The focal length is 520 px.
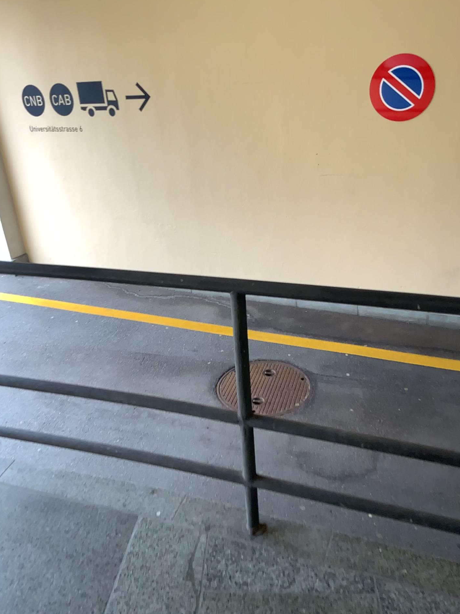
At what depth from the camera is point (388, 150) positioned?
4311mm

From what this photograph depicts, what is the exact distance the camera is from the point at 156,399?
164 cm

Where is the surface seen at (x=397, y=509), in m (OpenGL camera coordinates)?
(0.49, -0.59, -1.50)

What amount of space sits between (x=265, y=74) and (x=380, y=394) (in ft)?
9.41

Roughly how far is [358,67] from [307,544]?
3.70 m

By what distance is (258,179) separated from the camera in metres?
4.95

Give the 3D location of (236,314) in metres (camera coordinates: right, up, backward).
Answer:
(0.02, -0.02, -1.37)

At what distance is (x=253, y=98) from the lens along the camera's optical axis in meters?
4.62

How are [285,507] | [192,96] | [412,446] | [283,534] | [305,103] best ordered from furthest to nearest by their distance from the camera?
[192,96] > [305,103] > [285,507] > [283,534] > [412,446]

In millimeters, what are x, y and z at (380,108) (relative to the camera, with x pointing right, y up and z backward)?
(1214, 1594, -4141)

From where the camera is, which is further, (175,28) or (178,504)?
(175,28)

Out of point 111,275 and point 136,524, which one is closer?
point 111,275

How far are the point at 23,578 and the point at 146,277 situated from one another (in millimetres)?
1062

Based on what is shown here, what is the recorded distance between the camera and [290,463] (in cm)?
315

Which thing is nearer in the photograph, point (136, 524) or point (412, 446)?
point (412, 446)

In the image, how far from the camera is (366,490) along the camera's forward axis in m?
3.05

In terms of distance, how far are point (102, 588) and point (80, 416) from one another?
2.26 meters

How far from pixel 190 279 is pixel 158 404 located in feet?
1.47

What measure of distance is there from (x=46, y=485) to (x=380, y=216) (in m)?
3.60

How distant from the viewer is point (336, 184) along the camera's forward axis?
15.2ft

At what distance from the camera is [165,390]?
165 inches

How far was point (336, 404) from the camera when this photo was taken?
379 centimetres

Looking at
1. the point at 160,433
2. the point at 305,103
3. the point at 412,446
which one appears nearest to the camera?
the point at 412,446
